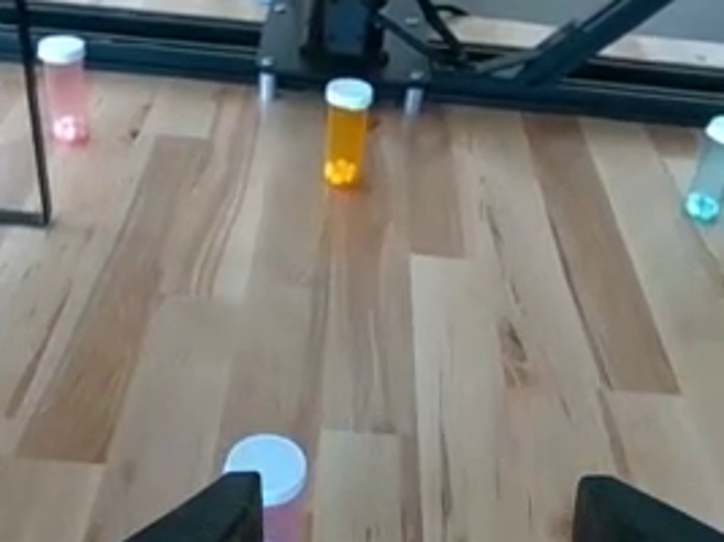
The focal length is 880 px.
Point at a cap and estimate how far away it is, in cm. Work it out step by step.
Position in the image: (261, 451)
Opposite edges: (239, 439), (298, 491)
Apparent size = sqrt((298 - 239)**2 + (491 - 439)**2) = 79 px
True size ~ 2.8 cm
Depth = focal length * true size / apparent size = 880 * 2.8 / 79 = 31.2 cm
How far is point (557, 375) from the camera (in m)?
0.435
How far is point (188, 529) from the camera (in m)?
0.086
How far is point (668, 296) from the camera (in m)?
0.494
